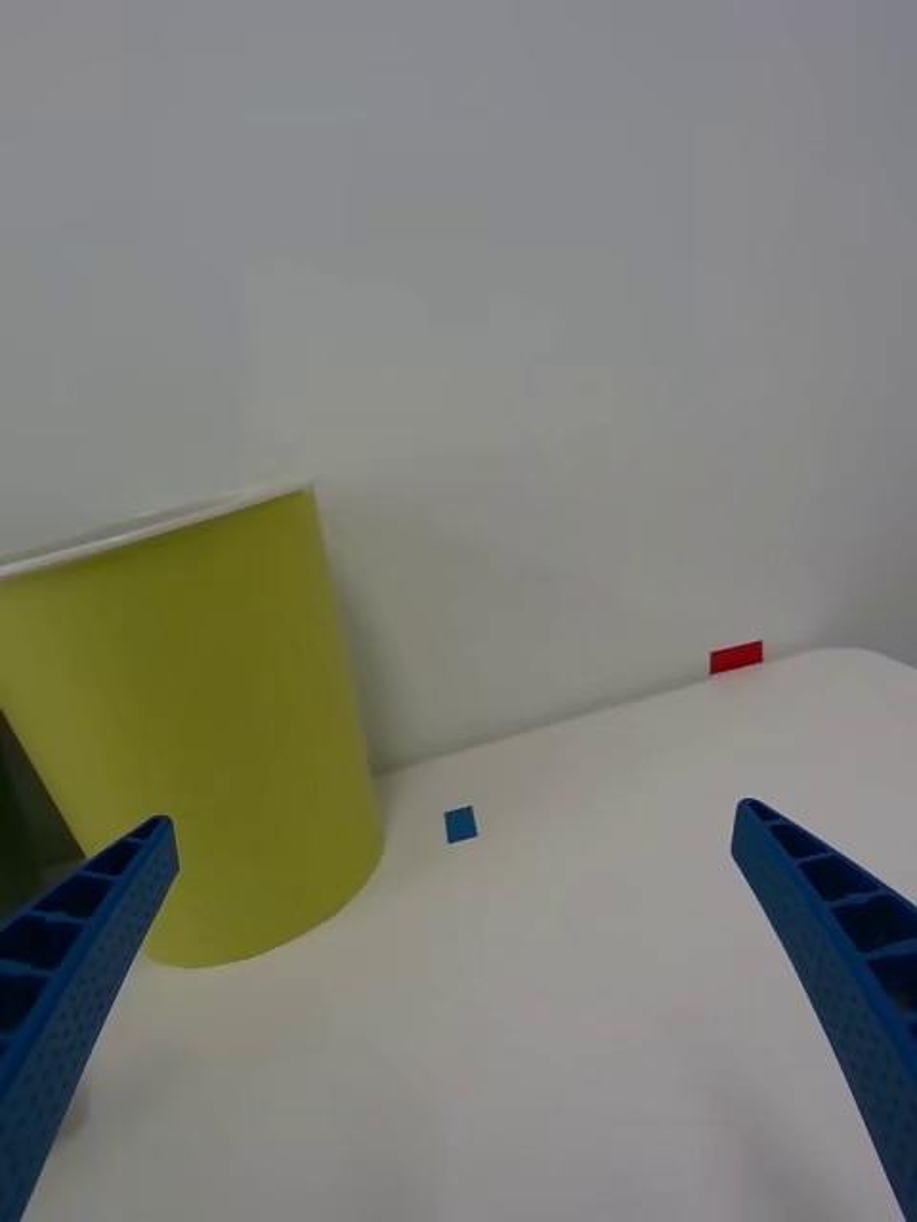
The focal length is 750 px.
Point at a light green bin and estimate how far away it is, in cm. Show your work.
Location: (191, 745)
Opposite edges: (37, 771), (356, 702)
Span in pixels = sqrt((356 - 37)^2 + (771 - 702)^2) = 326 px
Physical span ≈ 16.8 cm
Distance from the camera = focal length * physical span / span in pixels = 750 * 16.8 / 326 = 38.7 cm
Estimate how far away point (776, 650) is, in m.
0.59
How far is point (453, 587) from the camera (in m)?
0.54
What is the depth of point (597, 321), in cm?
49.6
